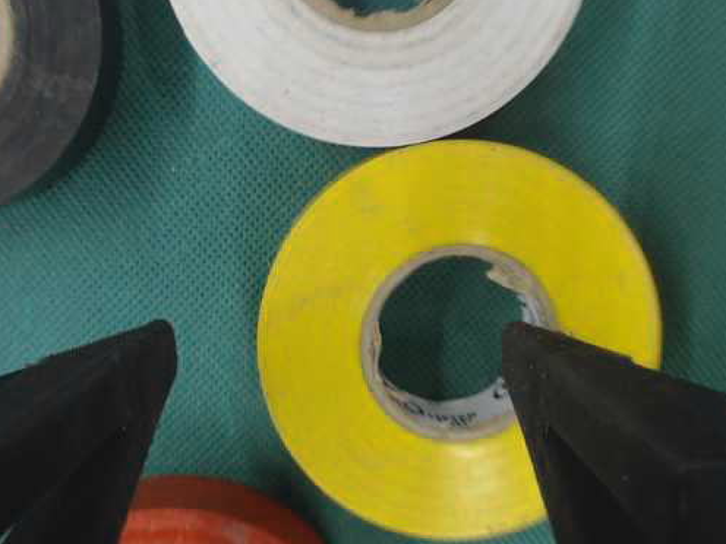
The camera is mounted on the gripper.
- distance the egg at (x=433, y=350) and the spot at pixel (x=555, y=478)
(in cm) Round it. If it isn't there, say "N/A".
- N/A
